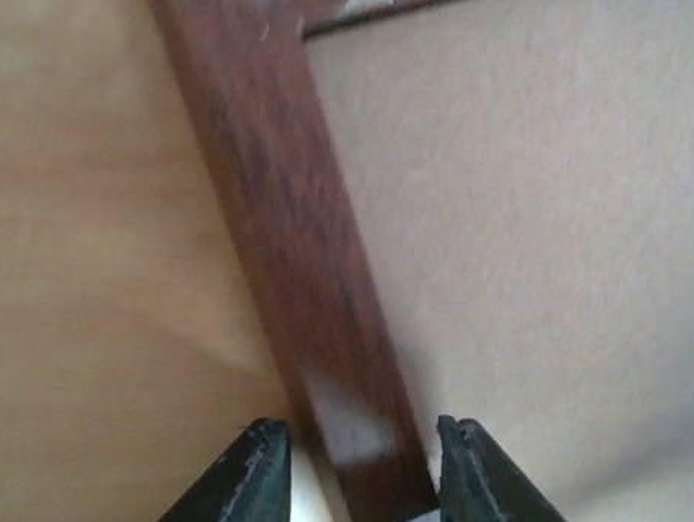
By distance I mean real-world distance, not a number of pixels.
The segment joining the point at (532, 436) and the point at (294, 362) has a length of 6 centimeters.
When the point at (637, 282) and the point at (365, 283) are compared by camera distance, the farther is the point at (637, 282).
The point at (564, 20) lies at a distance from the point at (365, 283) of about 7 centimeters.
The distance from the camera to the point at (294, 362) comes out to 9 centimeters.
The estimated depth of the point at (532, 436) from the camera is 12 centimeters.
